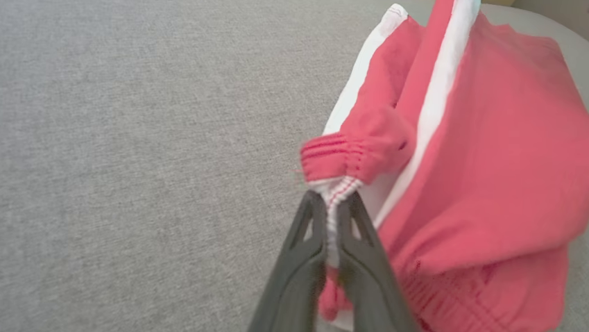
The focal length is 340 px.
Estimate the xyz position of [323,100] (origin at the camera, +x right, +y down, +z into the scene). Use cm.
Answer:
(1.9, -4.3, 22.1)

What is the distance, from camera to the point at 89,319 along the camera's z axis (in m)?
0.123

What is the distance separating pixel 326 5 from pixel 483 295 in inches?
11.59

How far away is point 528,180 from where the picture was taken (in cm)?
15.5

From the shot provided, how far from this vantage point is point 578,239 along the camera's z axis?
0.662 feet

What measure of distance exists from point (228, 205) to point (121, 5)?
184mm

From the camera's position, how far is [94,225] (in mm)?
143

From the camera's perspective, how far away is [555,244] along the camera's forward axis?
133 millimetres

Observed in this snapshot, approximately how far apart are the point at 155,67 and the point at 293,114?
87 millimetres

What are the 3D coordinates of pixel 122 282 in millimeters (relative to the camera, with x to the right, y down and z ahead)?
(-64, 43, 132)

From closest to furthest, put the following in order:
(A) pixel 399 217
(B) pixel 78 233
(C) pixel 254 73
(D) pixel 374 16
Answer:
(A) pixel 399 217 → (B) pixel 78 233 → (C) pixel 254 73 → (D) pixel 374 16

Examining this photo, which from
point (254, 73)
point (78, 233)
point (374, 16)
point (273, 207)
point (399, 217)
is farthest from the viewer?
point (374, 16)

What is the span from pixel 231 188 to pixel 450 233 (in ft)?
0.328

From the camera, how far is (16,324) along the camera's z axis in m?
0.118

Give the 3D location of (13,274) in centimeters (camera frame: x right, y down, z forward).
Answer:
(-10.0, 3.9, 12.7)

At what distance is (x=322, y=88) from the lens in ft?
0.752

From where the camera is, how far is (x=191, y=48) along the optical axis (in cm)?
23.0

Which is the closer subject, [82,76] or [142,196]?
[142,196]

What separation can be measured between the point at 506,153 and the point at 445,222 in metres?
0.079

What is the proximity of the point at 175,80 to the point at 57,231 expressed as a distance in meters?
0.103

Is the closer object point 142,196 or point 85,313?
point 85,313

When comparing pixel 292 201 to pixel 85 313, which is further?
pixel 292 201

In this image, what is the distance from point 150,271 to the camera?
5.37 inches
